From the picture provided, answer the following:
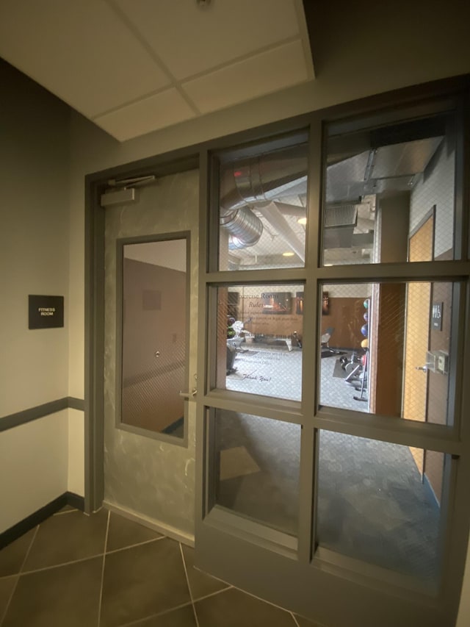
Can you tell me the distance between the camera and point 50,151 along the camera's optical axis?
1.92 metres

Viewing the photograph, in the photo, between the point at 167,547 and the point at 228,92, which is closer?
the point at 228,92

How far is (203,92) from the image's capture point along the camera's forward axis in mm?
1374

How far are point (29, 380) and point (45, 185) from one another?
149 cm

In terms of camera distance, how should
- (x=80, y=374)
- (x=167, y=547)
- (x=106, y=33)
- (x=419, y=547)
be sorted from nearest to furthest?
(x=106, y=33) < (x=419, y=547) < (x=167, y=547) < (x=80, y=374)

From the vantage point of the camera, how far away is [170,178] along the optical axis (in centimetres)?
183

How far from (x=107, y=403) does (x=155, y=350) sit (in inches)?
26.0

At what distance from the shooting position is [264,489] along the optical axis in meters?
1.70

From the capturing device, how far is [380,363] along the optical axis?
1666 millimetres

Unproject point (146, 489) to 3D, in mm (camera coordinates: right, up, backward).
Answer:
(-693, -1380, -1923)

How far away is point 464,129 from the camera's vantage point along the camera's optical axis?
1.13 m

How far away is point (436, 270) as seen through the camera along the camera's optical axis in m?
1.12

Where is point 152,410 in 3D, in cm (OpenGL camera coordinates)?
(-66, -77, -195)

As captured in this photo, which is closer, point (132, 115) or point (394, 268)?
point (394, 268)

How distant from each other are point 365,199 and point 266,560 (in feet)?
7.73

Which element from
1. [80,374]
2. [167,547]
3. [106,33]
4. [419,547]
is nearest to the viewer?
[106,33]

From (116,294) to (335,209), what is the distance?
5.73ft

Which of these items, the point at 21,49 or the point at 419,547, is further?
the point at 419,547

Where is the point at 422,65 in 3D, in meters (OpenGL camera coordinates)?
(0.87, 1.15, -1.14)

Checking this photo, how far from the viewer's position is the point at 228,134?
150 centimetres

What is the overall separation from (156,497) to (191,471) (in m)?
0.42

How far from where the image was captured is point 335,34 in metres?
1.26

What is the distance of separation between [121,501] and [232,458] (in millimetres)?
1068
